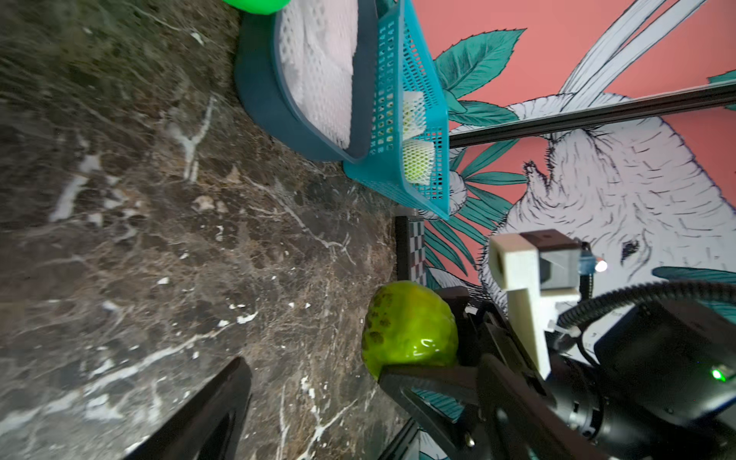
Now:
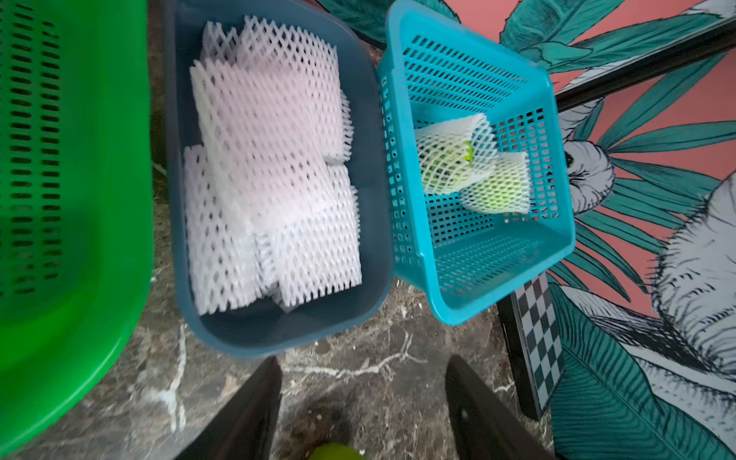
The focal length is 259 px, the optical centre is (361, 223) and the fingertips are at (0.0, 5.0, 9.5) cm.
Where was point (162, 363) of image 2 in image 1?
[191, 114]
